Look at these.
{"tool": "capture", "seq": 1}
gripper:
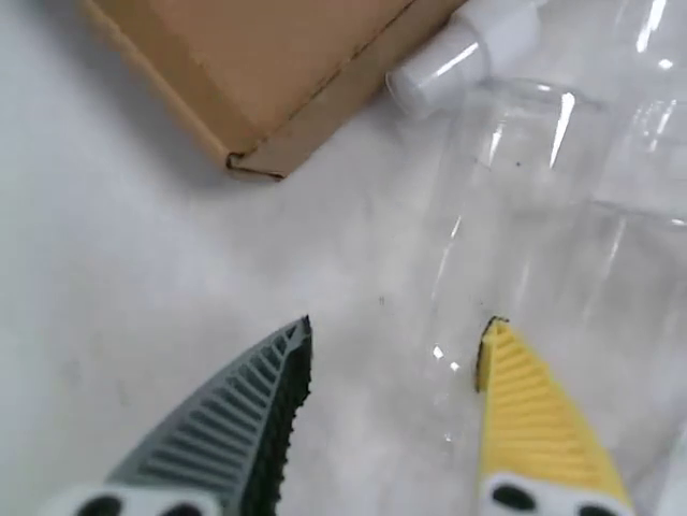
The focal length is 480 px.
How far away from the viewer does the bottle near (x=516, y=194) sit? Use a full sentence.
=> Relative to the camera, the bottle near (x=516, y=194) sits at a depth of 6.3 inches.
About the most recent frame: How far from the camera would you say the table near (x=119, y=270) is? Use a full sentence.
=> The table near (x=119, y=270) appears at a camera distance of 7.4 inches.
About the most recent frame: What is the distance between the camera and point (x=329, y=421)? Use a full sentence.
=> By my estimate, point (x=329, y=421) is 7.0 inches from the camera.
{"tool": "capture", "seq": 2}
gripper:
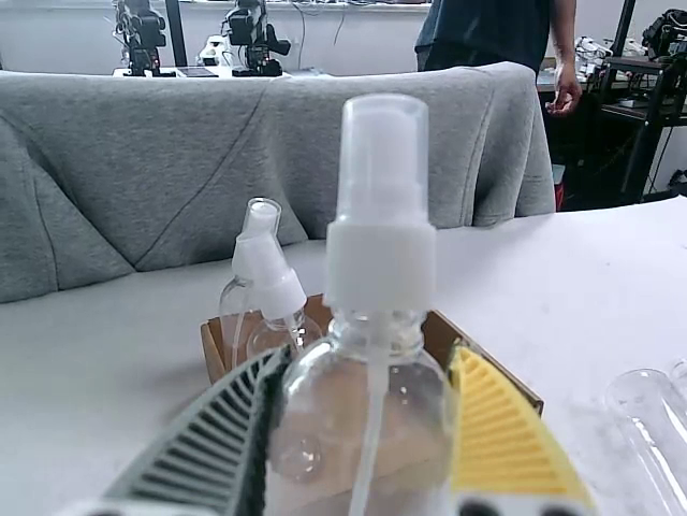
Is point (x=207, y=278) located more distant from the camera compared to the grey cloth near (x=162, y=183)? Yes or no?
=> Yes.
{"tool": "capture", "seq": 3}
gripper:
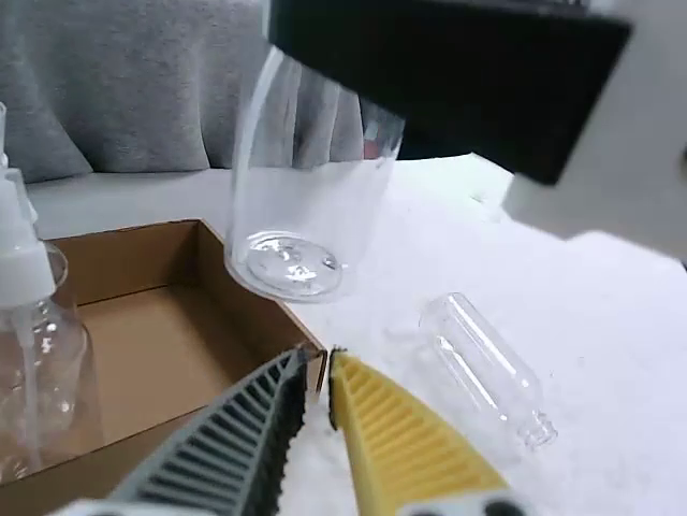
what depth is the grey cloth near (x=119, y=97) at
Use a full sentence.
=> In camera coordinates, the grey cloth near (x=119, y=97) has a depth of 16.9 inches.
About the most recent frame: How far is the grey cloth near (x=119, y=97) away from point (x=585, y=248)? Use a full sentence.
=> In the real scene, the grey cloth near (x=119, y=97) and point (x=585, y=248) are separated by 19.2 inches, point to point.
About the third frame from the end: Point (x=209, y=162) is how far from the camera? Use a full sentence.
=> Seen from the camera, point (x=209, y=162) lies at a depth of 7.1 inches.
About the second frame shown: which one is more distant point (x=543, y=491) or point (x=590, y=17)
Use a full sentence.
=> Between point (x=543, y=491) and point (x=590, y=17), the one lying at greater depth is point (x=590, y=17).
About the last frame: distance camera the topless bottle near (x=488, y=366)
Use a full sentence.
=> The picture puts the topless bottle near (x=488, y=366) at a depth of 13.5 inches.
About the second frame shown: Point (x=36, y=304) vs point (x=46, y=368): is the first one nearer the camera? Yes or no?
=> No.
